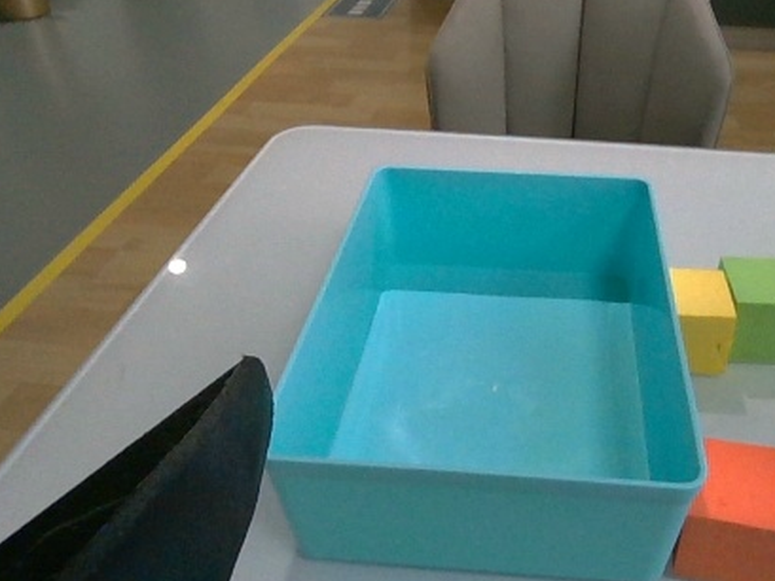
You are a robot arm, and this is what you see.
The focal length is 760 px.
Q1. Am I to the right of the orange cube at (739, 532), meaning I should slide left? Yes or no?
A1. no

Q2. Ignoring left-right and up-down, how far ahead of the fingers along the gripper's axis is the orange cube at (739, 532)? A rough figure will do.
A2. About 20 cm along the axis.

